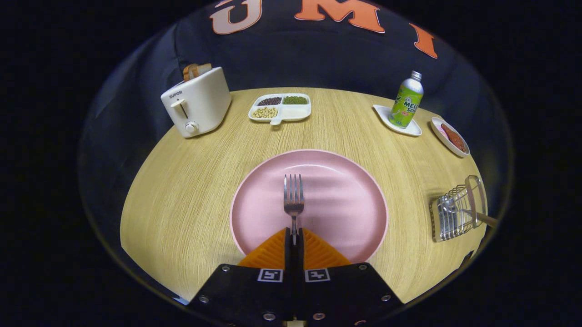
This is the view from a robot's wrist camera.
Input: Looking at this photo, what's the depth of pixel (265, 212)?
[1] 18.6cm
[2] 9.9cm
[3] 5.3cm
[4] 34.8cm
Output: [1] 18.6cm
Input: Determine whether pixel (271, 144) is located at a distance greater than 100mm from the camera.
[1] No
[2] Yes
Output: [2] Yes
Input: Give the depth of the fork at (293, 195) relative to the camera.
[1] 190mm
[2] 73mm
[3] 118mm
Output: [1] 190mm
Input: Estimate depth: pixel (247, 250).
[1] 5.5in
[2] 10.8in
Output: [1] 5.5in
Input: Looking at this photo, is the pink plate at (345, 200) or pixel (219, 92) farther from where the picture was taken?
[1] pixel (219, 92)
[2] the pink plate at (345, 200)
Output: [1] pixel (219, 92)
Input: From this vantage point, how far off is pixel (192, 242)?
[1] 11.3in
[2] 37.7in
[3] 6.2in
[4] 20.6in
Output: [3] 6.2in
